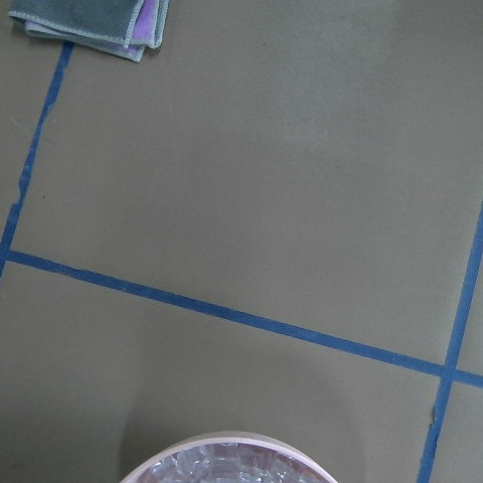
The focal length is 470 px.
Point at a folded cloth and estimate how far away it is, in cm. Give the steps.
Location: (90, 20)
Edges: (25, 31), (163, 31)
Apparent size = 163 - 25 = 138 px
Physical size ≈ 12.4 cm
Depth = focal length · physical size / apparent size = 470 · 12.4 / 138 = 42.2 cm
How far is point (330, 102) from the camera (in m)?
0.418
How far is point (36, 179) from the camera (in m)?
0.420
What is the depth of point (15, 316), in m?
0.411
